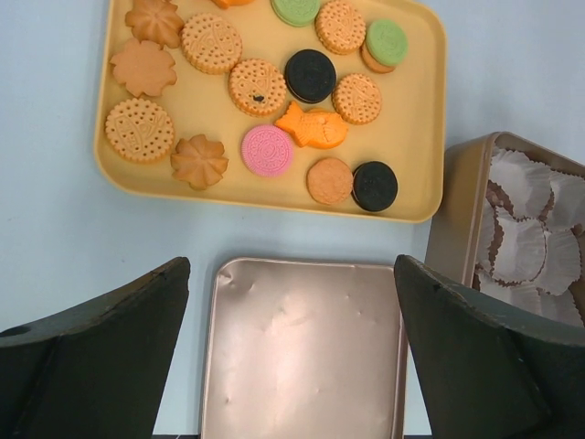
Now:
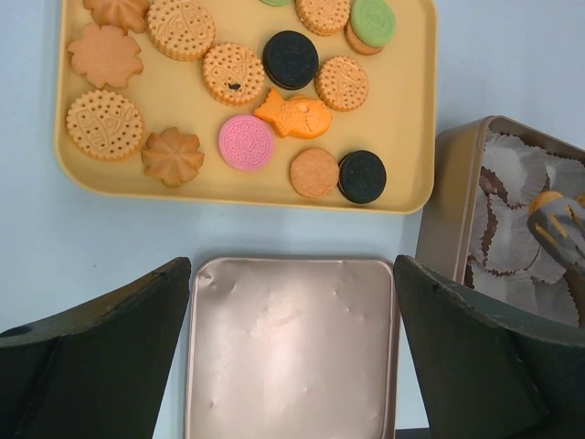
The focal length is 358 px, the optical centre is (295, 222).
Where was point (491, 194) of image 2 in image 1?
[497, 206]
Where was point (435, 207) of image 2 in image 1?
[444, 218]
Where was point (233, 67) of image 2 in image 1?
[258, 80]
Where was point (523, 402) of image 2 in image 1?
on the gripper
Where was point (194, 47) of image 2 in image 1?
[222, 61]
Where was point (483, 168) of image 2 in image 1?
[489, 182]
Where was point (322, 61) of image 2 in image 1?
[339, 78]
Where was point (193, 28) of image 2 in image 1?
[222, 45]
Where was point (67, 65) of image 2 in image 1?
[108, 75]
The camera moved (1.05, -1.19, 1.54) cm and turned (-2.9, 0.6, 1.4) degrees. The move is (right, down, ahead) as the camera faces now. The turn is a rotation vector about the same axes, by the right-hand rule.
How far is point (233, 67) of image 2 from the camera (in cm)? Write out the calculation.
Same point in image 1: (258, 80)
Lens distortion: small
Without the rotation = (258, 80) rotated by (2.9, -0.6, -1.4) degrees = (250, 59)
Shift in x = 250 - 233 = 17 px
Pixels from centre = 250 - 295 = -45 px
Depth = (focal length * move right - pixels from centre * move ahead) / shift = (358 * 1.05 - (-45) * 1.54) / 17 = (375.9 - (-69.3)) / 17 = 445.2 / 17 = 26.2 cm
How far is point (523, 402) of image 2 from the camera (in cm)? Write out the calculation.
Same point in image 1: it moves with the camera, so can't triangulate
Estimated depth ≈ 6.7 cm
